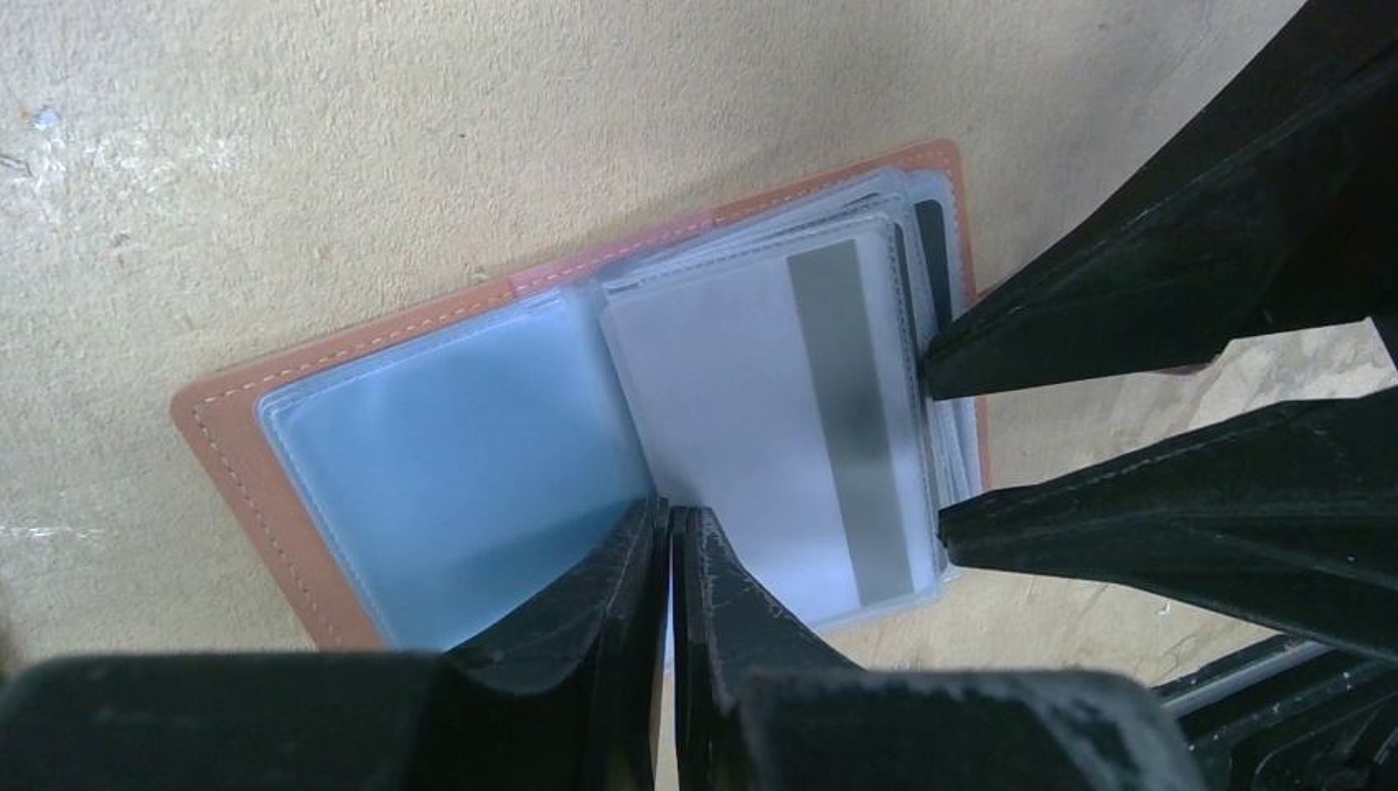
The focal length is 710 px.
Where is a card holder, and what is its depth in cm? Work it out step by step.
Location: (424, 452)
Edge pixels: (272, 573), (914, 374)
Span in pixels = √((914 - 272)² + (573 - 374)²) = 672 px
Actual span ≈ 13.1 cm
Depth = focal length × actual span / span in pixels = 710 × 13.1 / 672 = 13.8 cm
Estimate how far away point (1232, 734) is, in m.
0.30
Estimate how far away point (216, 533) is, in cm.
12.8
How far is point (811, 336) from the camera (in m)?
0.14
